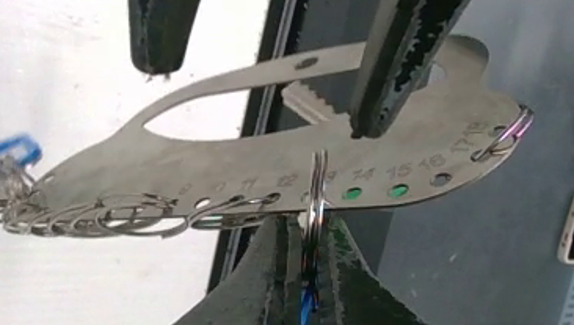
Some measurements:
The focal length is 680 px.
Operator: How far away does the spot at pixel (559, 204) sit from the point where this was shot?
Robot: 67.6 cm
Operator: How far away does the spot at pixel (101, 204) sit from the point where this was shot?
Robot: 18.1 cm
Operator: How far away does the spot at pixel (65, 129) sit from the point where this was shot?
Robot: 34.4 cm
Operator: How far away does the spot at pixel (568, 179) sit from the point where this was shot?
Robot: 67.6 cm
